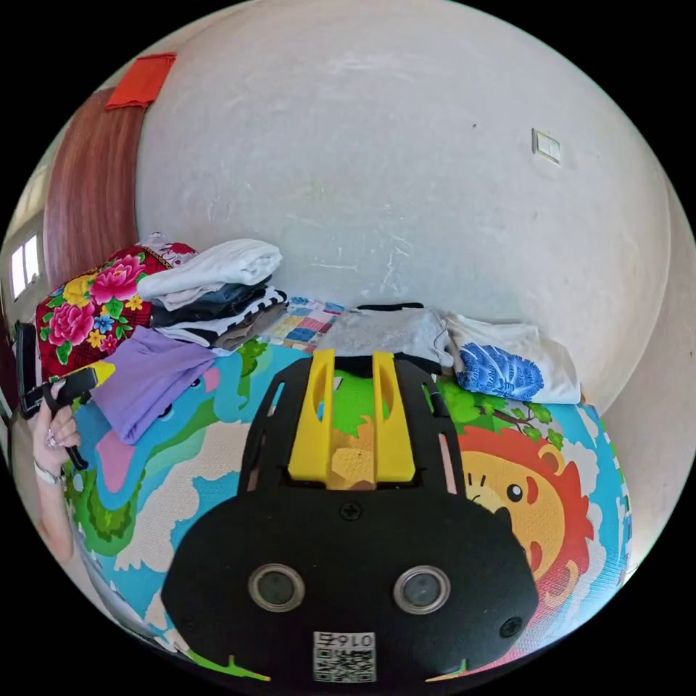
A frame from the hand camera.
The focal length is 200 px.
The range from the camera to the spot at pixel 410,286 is twenty-six inches.
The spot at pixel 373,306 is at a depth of twenty-six inches.
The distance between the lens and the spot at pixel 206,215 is twenty-five inches.
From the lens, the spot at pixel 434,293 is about twenty-five inches away.
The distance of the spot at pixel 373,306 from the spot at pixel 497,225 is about nineteen inches.
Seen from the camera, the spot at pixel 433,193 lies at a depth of eighteen inches.
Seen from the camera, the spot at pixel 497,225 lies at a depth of eighteen inches.
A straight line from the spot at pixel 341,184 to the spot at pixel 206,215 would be twenty-four inches long.
